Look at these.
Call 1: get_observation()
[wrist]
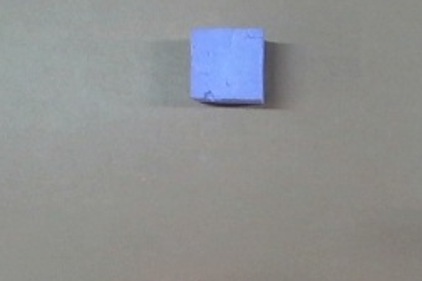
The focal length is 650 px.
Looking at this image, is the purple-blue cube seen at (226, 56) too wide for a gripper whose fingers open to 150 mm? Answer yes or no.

No

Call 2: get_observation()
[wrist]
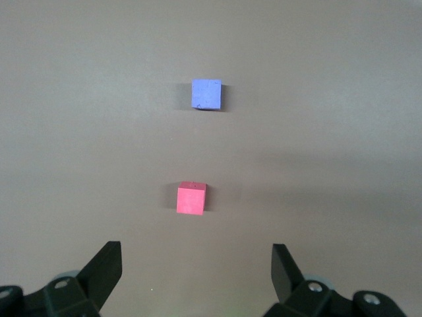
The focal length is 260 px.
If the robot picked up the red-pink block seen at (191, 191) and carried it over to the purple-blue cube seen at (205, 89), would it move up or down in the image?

Up

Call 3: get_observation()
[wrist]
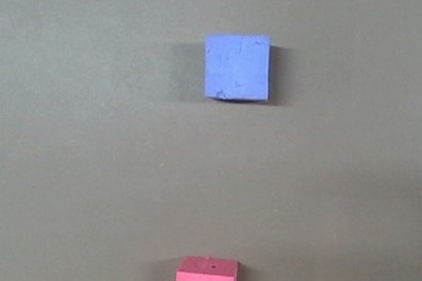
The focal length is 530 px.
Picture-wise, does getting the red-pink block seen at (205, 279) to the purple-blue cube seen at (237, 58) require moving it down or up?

Up

